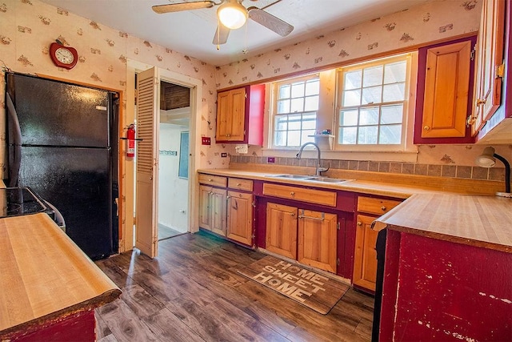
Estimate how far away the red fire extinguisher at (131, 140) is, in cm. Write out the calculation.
Edge pixels: (131, 124), (130, 157)
Physical size ≈ 36.5 cm
Size in pixels = sqrt((131 - 130)^2 + (157 - 124)^2) = 33 px
Focal length ≈ 250 px
Depth = focal length * physical size / size in pixels = 250 * 36.5 / 33 = 276.5 cm
